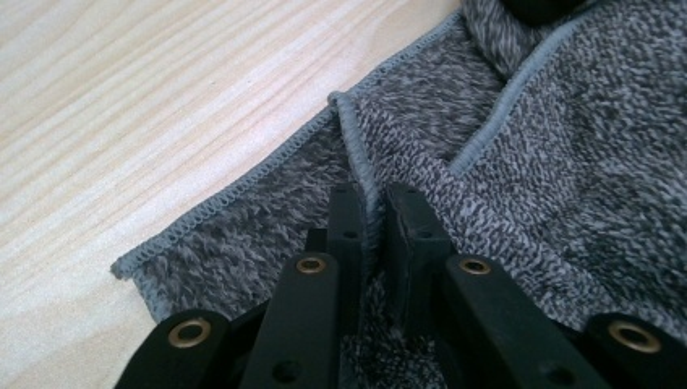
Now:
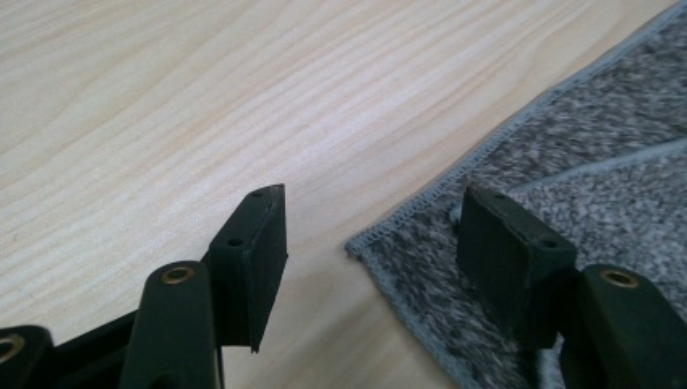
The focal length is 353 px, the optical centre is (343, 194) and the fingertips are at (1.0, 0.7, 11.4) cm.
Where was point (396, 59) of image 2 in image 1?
[216, 58]
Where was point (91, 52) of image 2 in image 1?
out of view
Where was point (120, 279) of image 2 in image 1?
out of view
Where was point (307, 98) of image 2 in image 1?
[105, 117]
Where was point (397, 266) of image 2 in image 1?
[174, 290]
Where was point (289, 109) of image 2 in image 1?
[83, 133]
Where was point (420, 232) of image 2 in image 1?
[206, 247]
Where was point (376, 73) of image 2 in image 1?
[190, 78]
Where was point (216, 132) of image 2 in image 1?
out of view
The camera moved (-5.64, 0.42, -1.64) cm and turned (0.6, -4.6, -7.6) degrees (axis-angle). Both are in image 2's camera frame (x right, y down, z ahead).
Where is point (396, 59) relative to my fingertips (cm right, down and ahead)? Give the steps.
In image 1: (216, 58)
Lens distortion: small
Without the rotation = (216, 58) rotated by (-0.6, 4.6, 7.6) degrees = (266, 52)
Parallax in x = 266 - 396 = -130 px
Pixels from centre = 266 - 343 = -77 px
Depth = (focal length * move right - pixels from centre * move ahead) / parallax = (353 * (-5.64) - (-77) * (-1.64)) / (-130) = (-1990.92 - 126.28) / (-130) = -2117.2 / (-130) = 16.3 cm
Right of the camera = (x - centre x) * depth / focal length = (396 - 343) * 16.3 / 353 = 2.4 cm
Down from the camera = (y - centre y) * depth / focal length = (59 - 194) * 16.3 / 353 = -6.2 cm
Offset = (right, down, depth) - fingertips = (2.4, -6.2, 16.3) - (1.0, 0.7, 11.4) = (1.4, -6.9, 4.9) cm
Between the fingers? no
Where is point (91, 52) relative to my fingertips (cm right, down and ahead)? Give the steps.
In image 1: out of view, so can't triangulate
Depth by eye ≈ 16.1 cm
Right of the camera ≈ -11.6 cm
Down from the camera ≈ -6.6 cm
Offset = (right, down, depth) - fingertips = (-11.6, -6.6, 16.1) - (1.0, 0.7, 11.4) = (-12.6, -7.3, 4.7) cm
Between the fingers? no
